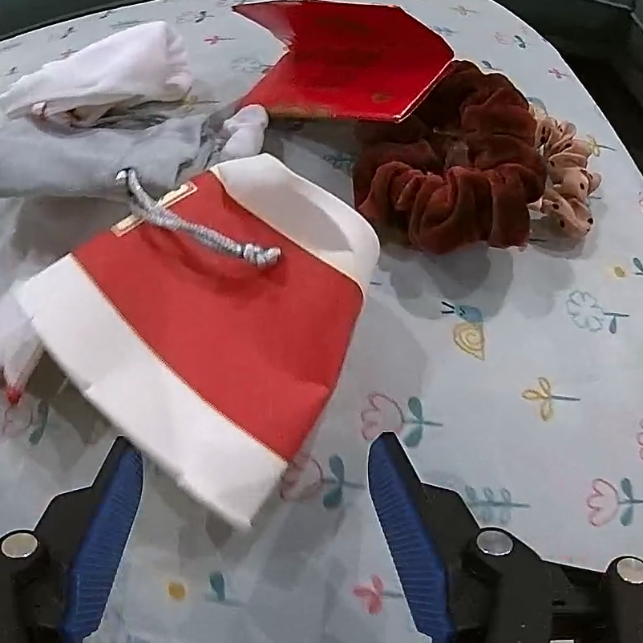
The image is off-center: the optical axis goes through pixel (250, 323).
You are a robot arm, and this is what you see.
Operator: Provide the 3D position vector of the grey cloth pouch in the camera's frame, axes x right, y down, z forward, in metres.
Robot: (-0.061, -0.061, 0.163)
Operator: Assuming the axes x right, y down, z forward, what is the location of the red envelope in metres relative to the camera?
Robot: (0.040, -0.112, 0.187)
